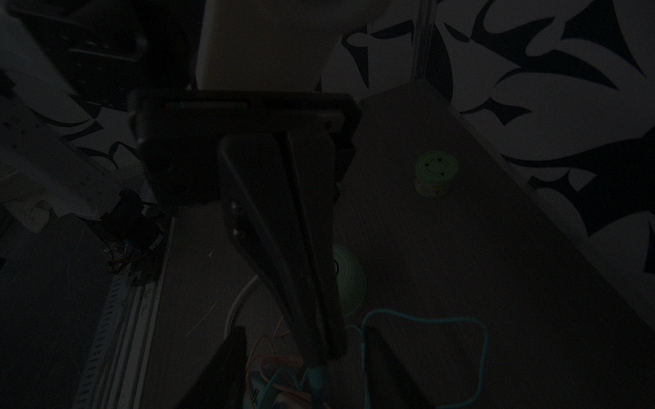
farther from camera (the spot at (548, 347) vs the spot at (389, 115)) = spot at (389, 115)
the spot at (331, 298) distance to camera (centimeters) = 7.8
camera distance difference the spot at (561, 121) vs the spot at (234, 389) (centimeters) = 27.2
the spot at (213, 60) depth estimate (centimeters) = 8.6
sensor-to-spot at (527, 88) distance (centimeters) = 38.6
